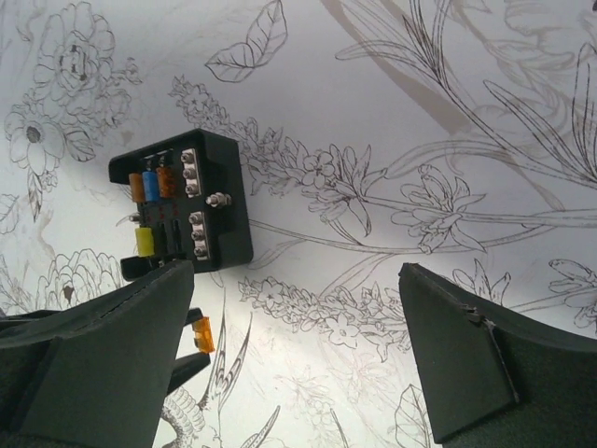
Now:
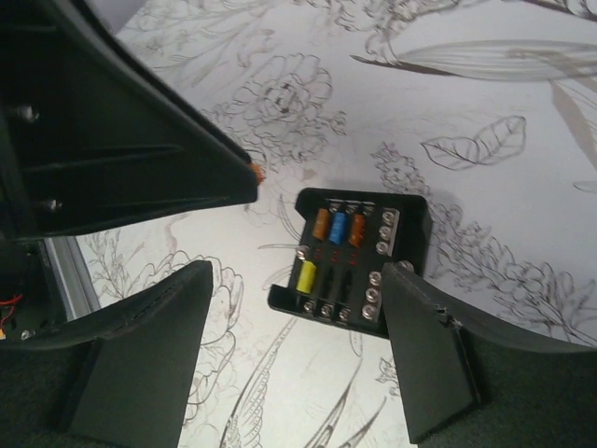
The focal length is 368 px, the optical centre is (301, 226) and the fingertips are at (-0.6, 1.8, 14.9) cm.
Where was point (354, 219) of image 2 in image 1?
[157, 173]
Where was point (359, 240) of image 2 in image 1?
[170, 190]
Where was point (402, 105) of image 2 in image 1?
[177, 29]
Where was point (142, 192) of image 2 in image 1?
out of view
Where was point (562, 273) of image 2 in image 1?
[345, 149]
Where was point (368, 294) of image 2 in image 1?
[193, 237]
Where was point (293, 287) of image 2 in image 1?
[140, 255]
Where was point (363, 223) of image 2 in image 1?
[169, 173]
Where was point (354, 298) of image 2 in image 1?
[186, 244]
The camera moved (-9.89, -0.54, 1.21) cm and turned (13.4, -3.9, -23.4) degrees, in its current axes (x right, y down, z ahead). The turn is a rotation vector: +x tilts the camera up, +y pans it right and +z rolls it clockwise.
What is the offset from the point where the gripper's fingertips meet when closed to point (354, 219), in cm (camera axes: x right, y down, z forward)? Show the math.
Same point in image 1: (157, 173)
Lens distortion: small
With the camera's turn undone = (157, 173) rotated by (-13.4, 3.9, 23.4) degrees = (202, 212)
Parallax in x = 202 - 354 = -152 px
Pixels from centre = 202 - 301 = -99 px
Depth = (focal length × move right - pixels from centre × move ahead) / parallax = (368 × (-9.89) - (-99) × 1.21) / (-152) = (-3639.52 - (-119.79)) / (-152) = -3519.73 / (-152) = 23.2 cm
Right of the camera = (x - centre x) × depth / focal length = (354 - 301) × 23.2 / 368 = 3.3 cm
Down from the camera = (y - centre y) × depth / focal length = (219 - 226) × 23.2 / 368 = -0.4 cm
From the fingertips = (right, down, depth) - fingertips = (3.3, -0.4, 23.2) - (-0.6, 1.8, 14.9) = (3.9, -2.2, 8.3) cm
Between the fingers? no
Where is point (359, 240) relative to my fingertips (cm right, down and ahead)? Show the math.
Same point in image 1: (170, 190)
Lens distortion: small
With the camera's turn undone = (170, 190) rotated by (-13.4, 3.9, 23.4) degrees = (205, 231)
Parallax in x = 205 - 359 = -154 px
Pixels from centre = 205 - 301 = -96 px
Depth = (focal length × move right - pixels from centre × move ahead) / parallax = (368 × (-9.89) - (-96) × 1.21) / (-154) = (-3639.52 - (-116.16)) / (-154) = -3523.36 / (-154) = 22.9 cm
Right of the camera = (x - centre x) × depth / focal length = (359 - 301) × 22.9 / 368 = 3.6 cm
Down from the camera = (y - centre y) × depth / focal length = (240 - 226) × 22.9 / 368 = 0.9 cm
From the fingertips = (right, down, depth) - fingertips = (3.6, 0.9, 22.9) - (-0.6, 1.8, 14.9) = (4.2, -0.9, 8.0) cm
Between the fingers? no
